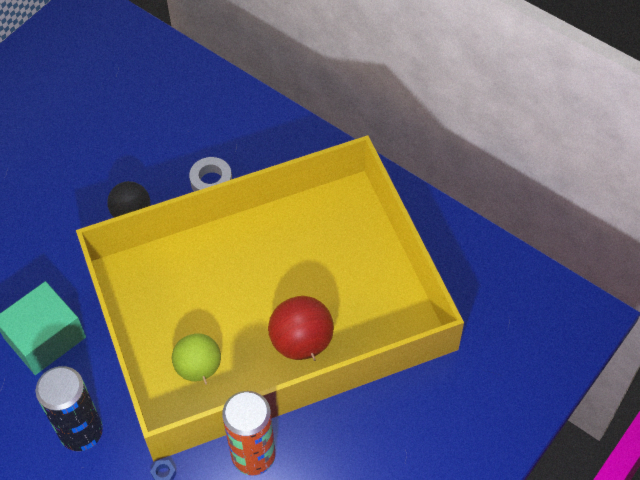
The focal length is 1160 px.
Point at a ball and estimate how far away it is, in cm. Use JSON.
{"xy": [127, 198], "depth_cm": 151.0}
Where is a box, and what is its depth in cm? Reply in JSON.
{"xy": [40, 328], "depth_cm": 141.1}
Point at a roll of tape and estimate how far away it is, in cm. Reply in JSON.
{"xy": [208, 168], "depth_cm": 158.7}
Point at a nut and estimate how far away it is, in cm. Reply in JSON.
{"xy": [163, 465], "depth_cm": 136.8}
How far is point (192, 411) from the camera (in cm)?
140.9
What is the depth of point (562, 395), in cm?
141.7
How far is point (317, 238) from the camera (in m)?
1.535
